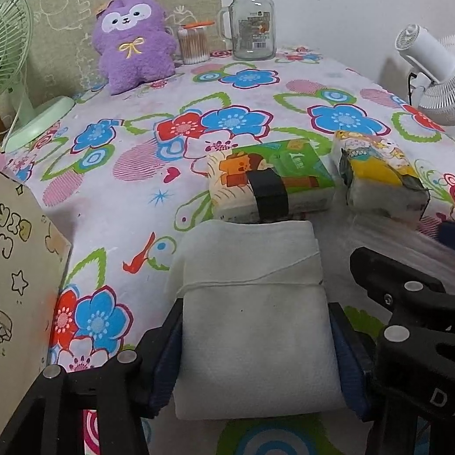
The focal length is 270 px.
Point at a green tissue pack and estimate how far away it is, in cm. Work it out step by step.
Pixel: (271, 185)
Opposite edges: (209, 191), (328, 172)
Size in the image = √((328 − 209)² + (191 − 172)²) = 121 px
Physical size ≈ 7.0 cm
Depth = focal length × physical size ÷ size in the image = 270 × 7.0 ÷ 121 = 15.6 cm
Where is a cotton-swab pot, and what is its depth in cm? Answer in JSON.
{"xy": [194, 43], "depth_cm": 39.1}
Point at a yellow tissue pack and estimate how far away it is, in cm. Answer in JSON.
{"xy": [380, 180], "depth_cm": 13.2}
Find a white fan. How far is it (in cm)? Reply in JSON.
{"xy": [450, 75], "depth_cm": 44.4}
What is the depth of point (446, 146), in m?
0.216
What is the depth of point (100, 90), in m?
0.408
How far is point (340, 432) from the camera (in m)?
0.090
